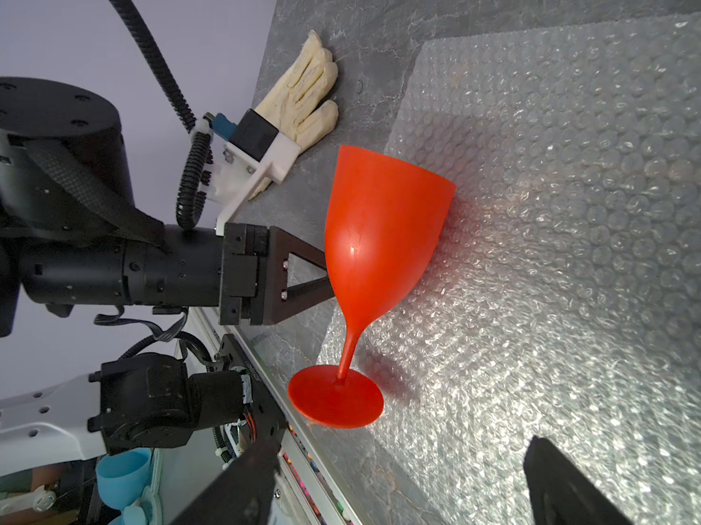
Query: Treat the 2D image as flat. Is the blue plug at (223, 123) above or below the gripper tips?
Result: above
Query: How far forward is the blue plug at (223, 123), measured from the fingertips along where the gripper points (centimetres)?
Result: 19.4
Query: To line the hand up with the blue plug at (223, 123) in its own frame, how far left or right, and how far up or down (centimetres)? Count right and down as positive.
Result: [-13.1, -7.7]
